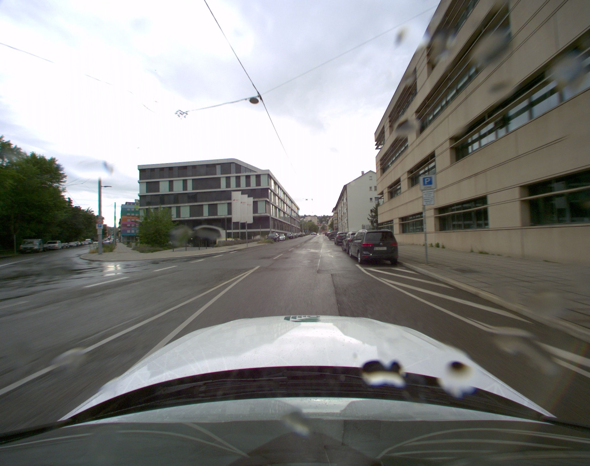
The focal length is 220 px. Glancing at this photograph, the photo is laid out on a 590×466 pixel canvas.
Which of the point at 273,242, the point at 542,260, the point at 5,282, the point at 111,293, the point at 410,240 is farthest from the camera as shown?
the point at 273,242

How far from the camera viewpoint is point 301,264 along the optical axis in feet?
34.3

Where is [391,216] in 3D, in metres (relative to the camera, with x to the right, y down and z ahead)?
(11.28, -1.81, 26.92)

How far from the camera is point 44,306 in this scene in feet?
17.2

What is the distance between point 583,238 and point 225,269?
42.7ft

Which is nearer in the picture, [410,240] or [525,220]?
[525,220]

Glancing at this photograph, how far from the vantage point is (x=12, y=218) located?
3804 cm

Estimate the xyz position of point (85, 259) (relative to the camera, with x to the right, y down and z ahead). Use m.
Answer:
(-19.16, 2.45, 19.82)

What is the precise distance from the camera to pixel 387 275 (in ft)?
25.2

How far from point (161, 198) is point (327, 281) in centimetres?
6609

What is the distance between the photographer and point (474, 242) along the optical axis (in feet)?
40.4

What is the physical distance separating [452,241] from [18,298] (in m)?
19.7

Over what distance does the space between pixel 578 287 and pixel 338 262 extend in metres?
7.54

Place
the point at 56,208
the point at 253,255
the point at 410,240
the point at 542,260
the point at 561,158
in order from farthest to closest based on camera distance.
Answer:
the point at 56,208 → the point at 410,240 → the point at 253,255 → the point at 542,260 → the point at 561,158

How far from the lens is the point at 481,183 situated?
458 inches

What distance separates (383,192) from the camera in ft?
103

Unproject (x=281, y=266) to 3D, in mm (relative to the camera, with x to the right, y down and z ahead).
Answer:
(-827, 1587, 10275)

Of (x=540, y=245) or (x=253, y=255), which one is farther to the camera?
(x=253, y=255)

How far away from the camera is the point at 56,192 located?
41.0m

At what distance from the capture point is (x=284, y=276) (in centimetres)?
775

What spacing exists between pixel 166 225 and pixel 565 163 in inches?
1413

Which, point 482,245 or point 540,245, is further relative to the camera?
point 482,245

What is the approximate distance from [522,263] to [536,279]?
9.82 feet
